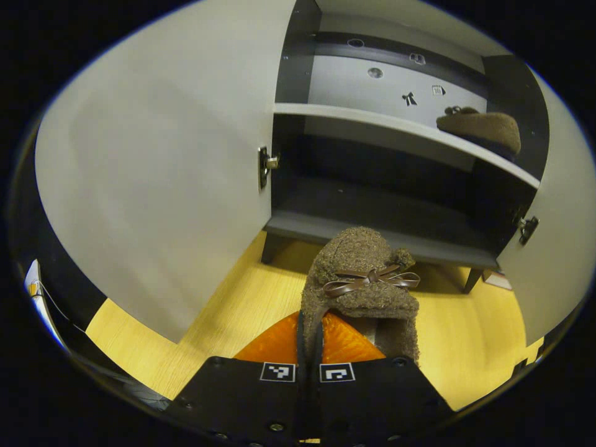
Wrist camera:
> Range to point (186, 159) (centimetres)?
11.6 centimetres.
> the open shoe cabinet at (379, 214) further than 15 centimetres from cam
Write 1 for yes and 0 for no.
1
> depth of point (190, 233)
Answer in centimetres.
Around 14.2 centimetres.
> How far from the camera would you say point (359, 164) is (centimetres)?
I'd estimate 46.0 centimetres.
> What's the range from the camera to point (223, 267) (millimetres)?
Close to 204 millimetres.
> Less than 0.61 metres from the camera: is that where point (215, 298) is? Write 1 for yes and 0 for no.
1
